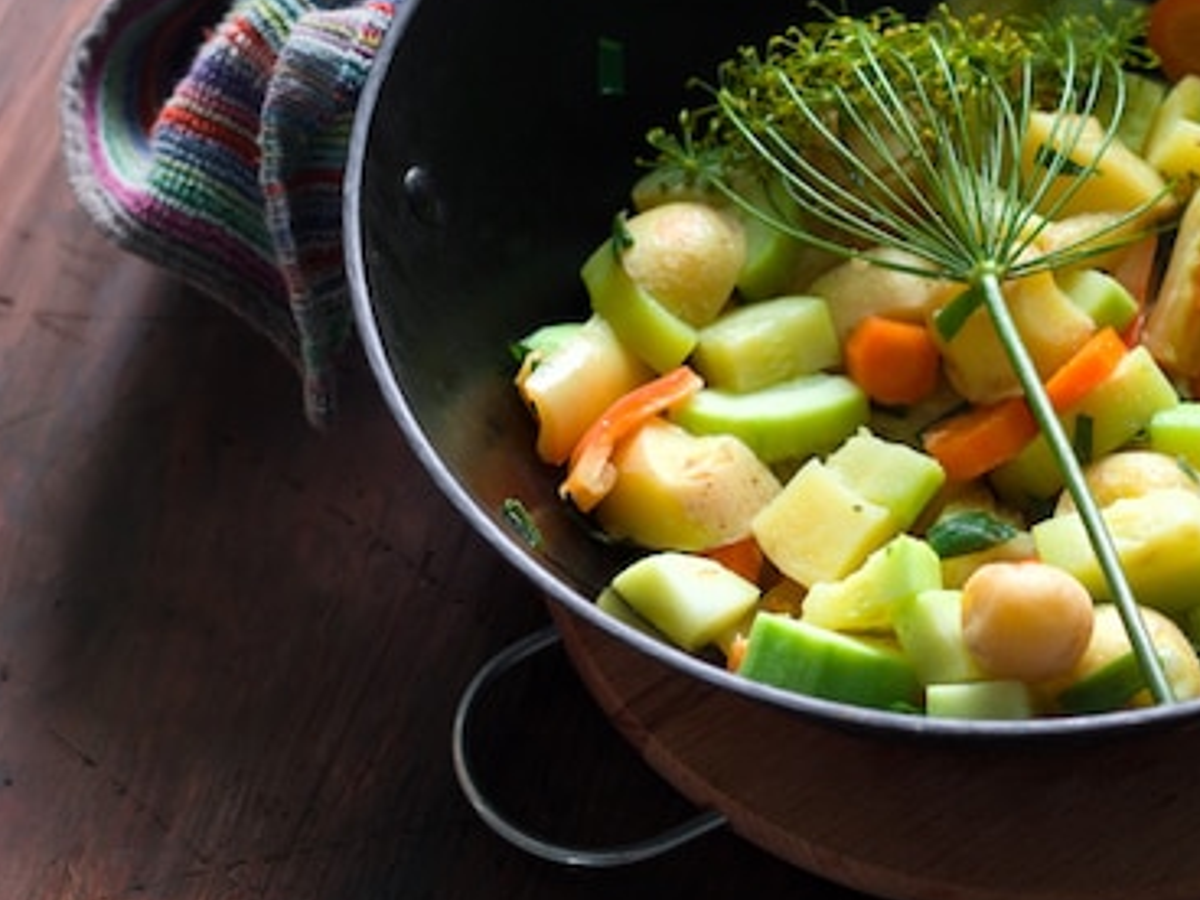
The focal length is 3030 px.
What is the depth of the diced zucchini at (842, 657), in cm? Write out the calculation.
Edges: (746, 640), (924, 693)
Actual size ≈ 3.5 cm
Size in the image = √((924 − 746)² + (693 − 640)²) = 186 px
Depth = focal length × actual size / size in the image = 3030 × 3.5 / 186 = 57.0 cm
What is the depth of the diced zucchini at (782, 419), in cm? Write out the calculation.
Edges: (674, 421), (864, 396)
Actual size ≈ 3.9 cm
Size in the image = √((864 − 674)² + (421 − 396)²) = 192 px
Depth = focal length × actual size / size in the image = 3030 × 3.9 / 192 = 61.5 cm
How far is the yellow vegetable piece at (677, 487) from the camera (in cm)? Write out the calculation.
Edges: (611, 487), (781, 487)
Actual size ≈ 3.4 cm
Size in the image = 781 − 611 = 170 px
Depth = focal length × actual size / size in the image = 3030 × 3.4 / 170 = 60.6 cm
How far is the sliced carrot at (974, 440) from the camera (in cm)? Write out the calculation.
Edges: (929, 454), (1027, 404)
Actual size ≈ 2.2 cm
Size in the image = √((1027 − 929)² + (454 − 404)²) = 110 px
Depth = focal length × actual size / size in the image = 3030 × 2.2 / 110 = 60.6 cm
